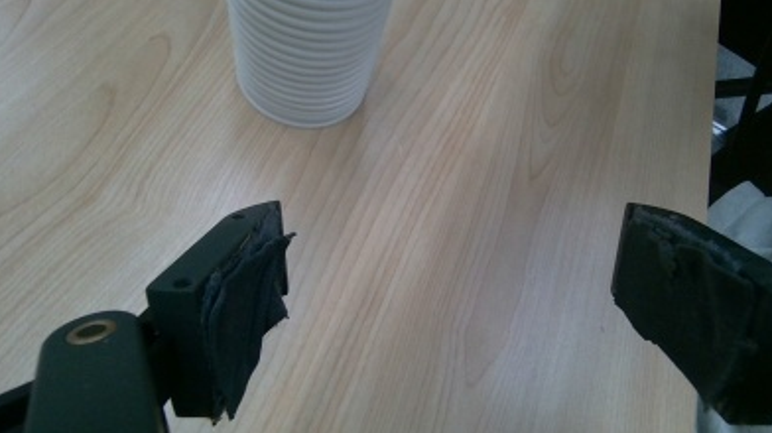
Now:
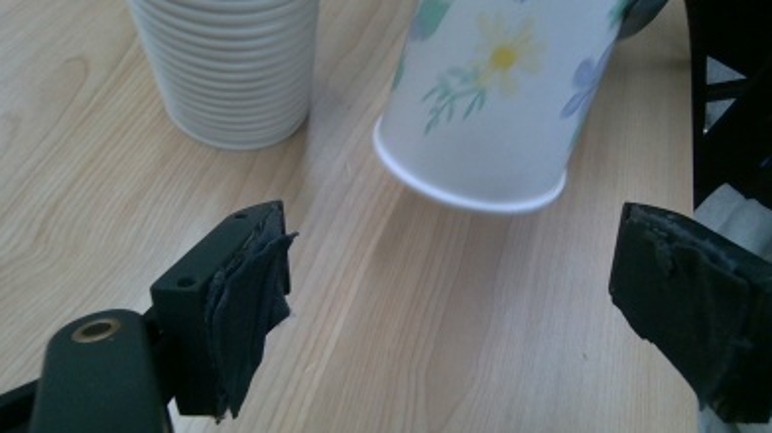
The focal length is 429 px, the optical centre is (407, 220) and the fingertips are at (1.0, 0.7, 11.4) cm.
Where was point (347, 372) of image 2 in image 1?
[398, 329]
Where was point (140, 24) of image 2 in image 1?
[237, 12]
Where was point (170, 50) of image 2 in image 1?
[261, 36]
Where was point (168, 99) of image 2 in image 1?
[243, 78]
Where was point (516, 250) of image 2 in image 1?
[546, 231]
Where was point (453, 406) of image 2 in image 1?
[488, 363]
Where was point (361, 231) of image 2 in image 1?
[411, 206]
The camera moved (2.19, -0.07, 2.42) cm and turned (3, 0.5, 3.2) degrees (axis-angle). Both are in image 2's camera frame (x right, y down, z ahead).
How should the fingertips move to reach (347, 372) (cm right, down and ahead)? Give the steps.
Match in image 1: (398, 329)
Lens distortion: small
Without the rotation = (398, 329) rotated by (-3, -0.5, -3.2) degrees = (401, 354)
Parallax in x = 401 − 347 = 54 px
Pixels from centre = 401 − 407 = -6 px
Depth = (focal length × move right − pixels from centre × move ahead) ÷ parallax = (429 × 2.19 − (-6) × 2.42) ÷ 54 = (939.51 − (-14.52)) ÷ 54 = 954.03 ÷ 54 = 17.7 cm
Right of the camera = (x − centre x) × depth ÷ focal length = (347 − 407) × 17.7 ÷ 429 = -2.5 cm
Down from the camera = (y − centre y) × depth ÷ focal length = (372 − 220) × 17.7 ÷ 429 = 6.3 cm
Offset = (right, down, depth) − fingertips = (-2.5, 6.3, 17.7) − (1.0, 0.7, 11.4) = (-3.5, 5.6, 6.3) cm
Between the fingers? no
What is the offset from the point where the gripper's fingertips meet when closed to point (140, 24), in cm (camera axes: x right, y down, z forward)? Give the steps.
Match in image 1: (237, 12)
Lens distortion: small
Without the rotation = (237, 12) rotated by (-3, -0.5, -3.2) degrees = (226, 48)
Parallax in x = 226 − 140 = 86 px
Pixels from centre = 226 − 407 = -181 px
Depth = (focal length × move right − pixels from centre × move ahead) ÷ parallax = (429 × 2.19 − (-181) × 2.42) ÷ 86 = (939.51 − (-438.02)) ÷ 86 = 1377.53 ÷ 86 = 16.0 cm
Right of the camera ≈ -10.1 cm
Down from the camera ≈ -7.4 cm
Offset = (right, down, depth) − fingertips = (-10.1, -7.4, 16.0) − (1.0, 0.7, 11.4) = (-11.1, -8.1, 4.6) cm
Between the fingers? no
